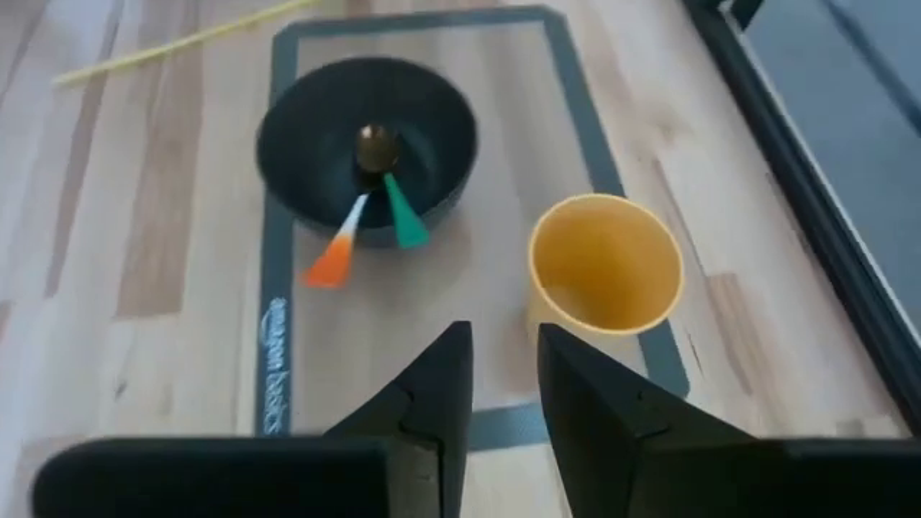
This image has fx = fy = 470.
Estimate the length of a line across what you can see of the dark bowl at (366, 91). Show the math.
Physical span ≈ 14.5 cm
Opposite edges: (256, 151), (474, 138)
Span in the image = sqrt((474 - 256)^2 + (151 - 138)^2) = 218 px
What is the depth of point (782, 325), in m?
0.339
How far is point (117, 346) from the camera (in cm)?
31.9
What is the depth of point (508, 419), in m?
0.307
